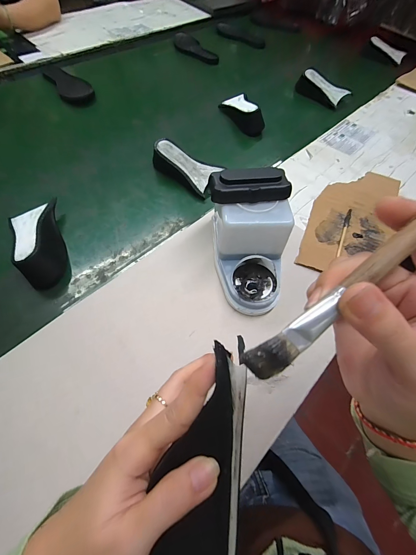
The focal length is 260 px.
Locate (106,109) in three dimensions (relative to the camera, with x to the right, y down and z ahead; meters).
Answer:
(-0.271, -0.447, 0.697)

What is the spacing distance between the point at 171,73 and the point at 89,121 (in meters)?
0.345

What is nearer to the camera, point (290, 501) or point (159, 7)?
point (290, 501)

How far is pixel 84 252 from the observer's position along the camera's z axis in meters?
0.444

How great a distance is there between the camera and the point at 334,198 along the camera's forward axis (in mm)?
507

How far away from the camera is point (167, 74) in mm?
815

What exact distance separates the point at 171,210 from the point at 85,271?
19.5 centimetres

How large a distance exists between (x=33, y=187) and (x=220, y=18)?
1.072 m

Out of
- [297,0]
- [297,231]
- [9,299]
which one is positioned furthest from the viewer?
[297,0]

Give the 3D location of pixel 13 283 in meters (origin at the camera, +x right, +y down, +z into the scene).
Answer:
(-0.301, 0.009, 0.404)

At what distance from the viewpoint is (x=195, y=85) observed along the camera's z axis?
0.785 m

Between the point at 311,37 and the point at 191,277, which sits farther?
the point at 311,37

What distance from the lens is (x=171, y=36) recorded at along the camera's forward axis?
0.946m

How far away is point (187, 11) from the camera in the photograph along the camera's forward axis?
1040 mm

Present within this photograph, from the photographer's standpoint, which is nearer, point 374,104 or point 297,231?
point 297,231

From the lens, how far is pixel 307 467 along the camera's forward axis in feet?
1.410

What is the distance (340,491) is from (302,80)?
98.7 centimetres

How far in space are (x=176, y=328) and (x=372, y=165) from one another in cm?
56.2

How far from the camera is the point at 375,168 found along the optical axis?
581 millimetres

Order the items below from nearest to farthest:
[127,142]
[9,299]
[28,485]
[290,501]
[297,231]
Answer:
[28,485] < [290,501] < [9,299] < [297,231] < [127,142]

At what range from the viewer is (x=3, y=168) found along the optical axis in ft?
1.819

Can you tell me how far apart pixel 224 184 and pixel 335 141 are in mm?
454

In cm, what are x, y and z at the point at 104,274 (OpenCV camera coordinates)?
(-16.7, -0.5, 42.3)
